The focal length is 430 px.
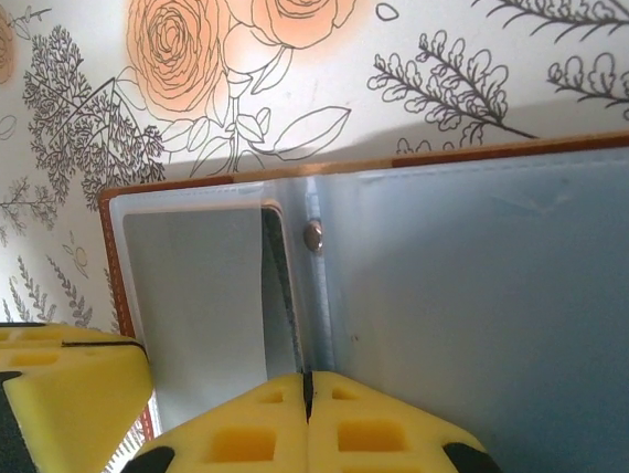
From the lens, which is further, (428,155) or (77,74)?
(77,74)

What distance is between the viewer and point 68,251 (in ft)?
0.527

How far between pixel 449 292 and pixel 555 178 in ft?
0.079

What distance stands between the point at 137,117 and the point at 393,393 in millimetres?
100

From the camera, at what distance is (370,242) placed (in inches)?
3.18

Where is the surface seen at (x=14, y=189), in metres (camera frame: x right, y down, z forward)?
(-0.127, -0.020, 0.177)

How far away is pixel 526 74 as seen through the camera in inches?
2.63

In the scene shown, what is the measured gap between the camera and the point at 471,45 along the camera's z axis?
0.070 metres

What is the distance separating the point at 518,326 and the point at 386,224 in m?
0.027

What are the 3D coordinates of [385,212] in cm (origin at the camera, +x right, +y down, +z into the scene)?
(1.3, -0.4, 7.8)

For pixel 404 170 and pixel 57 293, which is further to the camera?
pixel 57 293

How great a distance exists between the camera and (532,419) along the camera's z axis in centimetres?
7.1

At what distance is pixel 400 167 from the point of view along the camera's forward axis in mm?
80

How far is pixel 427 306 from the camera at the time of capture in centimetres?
7.6

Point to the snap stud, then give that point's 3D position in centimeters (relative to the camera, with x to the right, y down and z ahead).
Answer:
(313, 234), at (0.0, 0.0, 9.0)

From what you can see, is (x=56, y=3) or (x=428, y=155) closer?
(x=428, y=155)

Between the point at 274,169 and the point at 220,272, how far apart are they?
0.091 feet

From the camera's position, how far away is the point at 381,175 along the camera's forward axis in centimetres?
7.7
